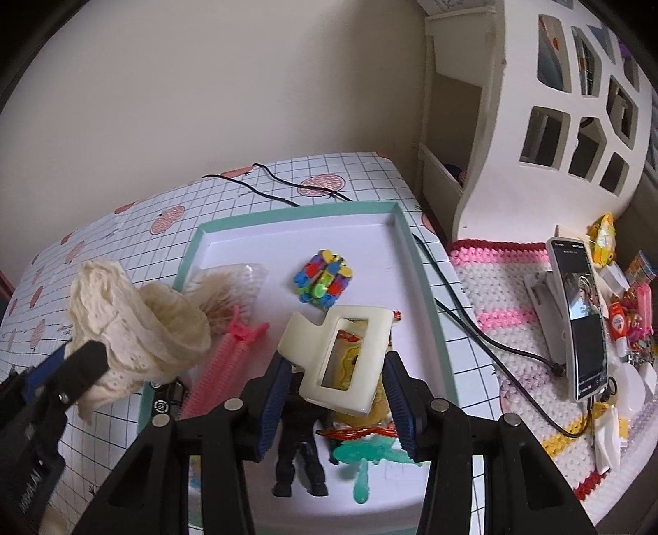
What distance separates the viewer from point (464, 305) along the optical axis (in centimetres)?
21.4

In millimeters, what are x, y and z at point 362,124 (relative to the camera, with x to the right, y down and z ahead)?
(55, -316, 404)

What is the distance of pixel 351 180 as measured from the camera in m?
0.353

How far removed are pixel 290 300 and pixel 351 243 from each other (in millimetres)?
90

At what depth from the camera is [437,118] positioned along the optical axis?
376 mm

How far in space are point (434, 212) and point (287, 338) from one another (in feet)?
1.424

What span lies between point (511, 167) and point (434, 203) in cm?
26.1

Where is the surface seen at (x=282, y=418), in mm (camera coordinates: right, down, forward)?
(-32, 81, 143)

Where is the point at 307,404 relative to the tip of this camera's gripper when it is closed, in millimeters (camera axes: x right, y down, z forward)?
(-18, 35, 18)

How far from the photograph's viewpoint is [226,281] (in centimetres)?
20.7

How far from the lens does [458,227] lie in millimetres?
249

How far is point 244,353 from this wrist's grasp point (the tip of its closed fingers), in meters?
0.081

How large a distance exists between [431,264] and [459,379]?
0.395 ft

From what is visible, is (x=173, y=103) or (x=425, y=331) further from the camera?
(x=173, y=103)

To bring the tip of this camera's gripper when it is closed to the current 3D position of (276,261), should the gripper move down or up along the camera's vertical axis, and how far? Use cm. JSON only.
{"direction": "up", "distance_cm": 6.5}

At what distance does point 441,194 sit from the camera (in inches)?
15.12

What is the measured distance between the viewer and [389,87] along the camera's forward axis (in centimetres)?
34.4

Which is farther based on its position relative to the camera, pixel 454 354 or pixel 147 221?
pixel 147 221

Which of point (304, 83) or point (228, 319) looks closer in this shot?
point (228, 319)

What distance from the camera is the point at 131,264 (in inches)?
11.22

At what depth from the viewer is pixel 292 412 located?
144 millimetres

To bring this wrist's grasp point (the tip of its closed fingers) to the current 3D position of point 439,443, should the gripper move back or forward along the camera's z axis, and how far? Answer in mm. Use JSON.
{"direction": "back", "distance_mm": 69}

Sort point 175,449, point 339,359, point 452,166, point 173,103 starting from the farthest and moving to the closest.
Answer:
point 452,166 → point 173,103 → point 339,359 → point 175,449

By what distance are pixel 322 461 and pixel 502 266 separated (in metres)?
0.269

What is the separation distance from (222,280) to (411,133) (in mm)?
449

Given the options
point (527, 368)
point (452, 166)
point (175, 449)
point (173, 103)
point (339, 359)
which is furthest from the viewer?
point (452, 166)

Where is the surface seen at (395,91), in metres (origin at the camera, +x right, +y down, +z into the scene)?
(0.114, -0.368, 0.350)
